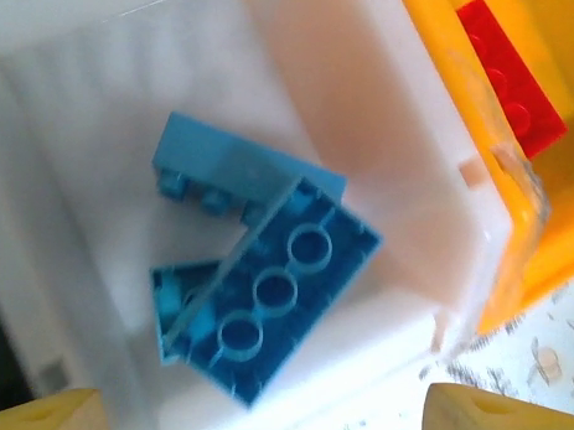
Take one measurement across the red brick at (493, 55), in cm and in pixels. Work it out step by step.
Real size ≈ 6.3 cm
Edge pixels: (463, 7), (549, 145)
Apparent size = √((549 - 463)² + (145 - 7)²) = 163 px
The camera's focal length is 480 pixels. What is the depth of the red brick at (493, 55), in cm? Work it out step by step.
Depth = focal length · real size / apparent size = 480 · 6.3 / 163 = 18.6 cm
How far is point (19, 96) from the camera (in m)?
0.181
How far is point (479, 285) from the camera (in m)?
0.143
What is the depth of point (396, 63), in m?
0.131
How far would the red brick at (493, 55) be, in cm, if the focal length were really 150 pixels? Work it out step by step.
Depth = focal length · real size / apparent size = 150 · 6.3 / 163 = 5.8 cm
